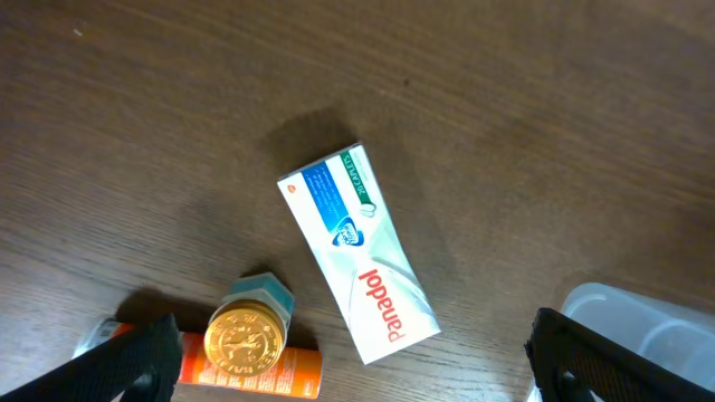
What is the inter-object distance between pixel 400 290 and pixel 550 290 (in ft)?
0.38

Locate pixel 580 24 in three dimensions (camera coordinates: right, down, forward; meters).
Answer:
(0.138, -0.111, 0.223)

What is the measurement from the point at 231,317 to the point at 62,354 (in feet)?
0.46

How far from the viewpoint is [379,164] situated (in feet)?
0.74

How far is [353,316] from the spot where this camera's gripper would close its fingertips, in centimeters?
11.8

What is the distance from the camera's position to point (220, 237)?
0.22 m

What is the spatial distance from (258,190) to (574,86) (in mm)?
209

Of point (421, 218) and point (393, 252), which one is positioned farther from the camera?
point (421, 218)

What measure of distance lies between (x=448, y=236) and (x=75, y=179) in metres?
0.23

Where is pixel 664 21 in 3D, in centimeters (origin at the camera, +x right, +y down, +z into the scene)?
(19.3, -11.4, 22.6)

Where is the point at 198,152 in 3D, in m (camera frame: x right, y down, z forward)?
(-0.096, -0.030, 0.216)

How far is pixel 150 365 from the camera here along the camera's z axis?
0.08m

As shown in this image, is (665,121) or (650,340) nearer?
(650,340)

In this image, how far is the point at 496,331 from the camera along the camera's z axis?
24.9 cm

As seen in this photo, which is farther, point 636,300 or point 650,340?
point 636,300

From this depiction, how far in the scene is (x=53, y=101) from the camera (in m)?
0.20

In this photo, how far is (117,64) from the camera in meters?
0.20

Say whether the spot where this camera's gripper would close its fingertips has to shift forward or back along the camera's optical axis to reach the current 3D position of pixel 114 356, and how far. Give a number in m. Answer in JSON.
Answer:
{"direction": "back", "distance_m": 0.024}

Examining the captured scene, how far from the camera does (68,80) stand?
0.671 feet

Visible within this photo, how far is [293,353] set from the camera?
0.22m

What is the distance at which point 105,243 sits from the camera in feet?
0.72

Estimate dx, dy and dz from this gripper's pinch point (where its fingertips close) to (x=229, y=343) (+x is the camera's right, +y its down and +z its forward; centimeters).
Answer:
(-6.4, 3.7, 8.7)

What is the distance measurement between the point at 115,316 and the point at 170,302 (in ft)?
0.12

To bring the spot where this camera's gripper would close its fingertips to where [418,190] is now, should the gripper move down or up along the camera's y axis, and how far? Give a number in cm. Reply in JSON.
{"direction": "up", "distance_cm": 4.1}

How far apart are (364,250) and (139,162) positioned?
0.471ft
